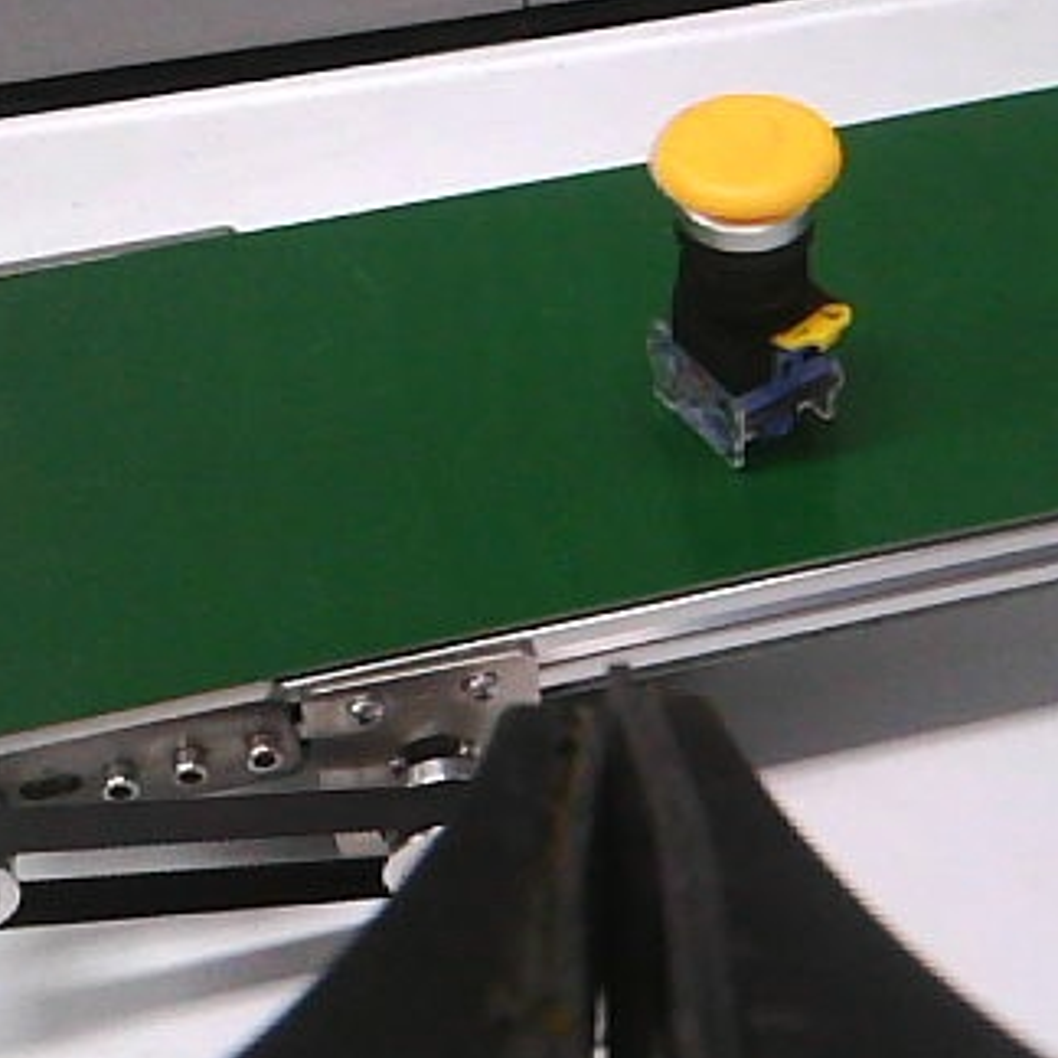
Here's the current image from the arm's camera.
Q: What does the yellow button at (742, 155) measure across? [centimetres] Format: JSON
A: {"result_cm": 3.7}
